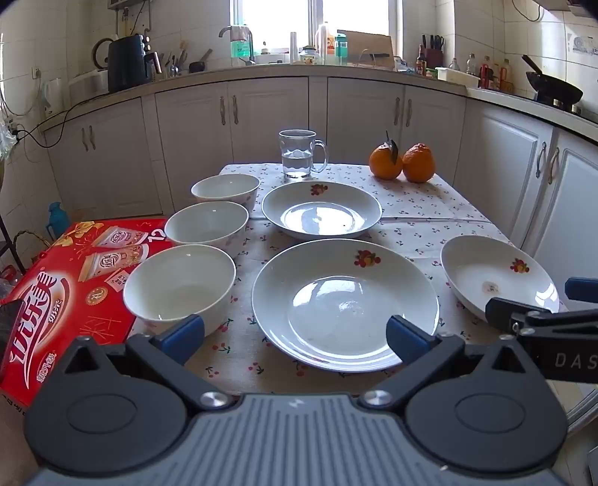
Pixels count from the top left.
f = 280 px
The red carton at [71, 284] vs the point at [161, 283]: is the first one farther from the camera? Yes
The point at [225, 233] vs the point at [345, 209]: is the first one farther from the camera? No
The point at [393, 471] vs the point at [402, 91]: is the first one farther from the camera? No
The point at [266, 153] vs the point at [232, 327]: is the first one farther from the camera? Yes
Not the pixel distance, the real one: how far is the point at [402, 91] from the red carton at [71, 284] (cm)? 142.5
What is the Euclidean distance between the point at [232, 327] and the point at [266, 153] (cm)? 117.3
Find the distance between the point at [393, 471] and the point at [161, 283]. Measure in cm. 28.0
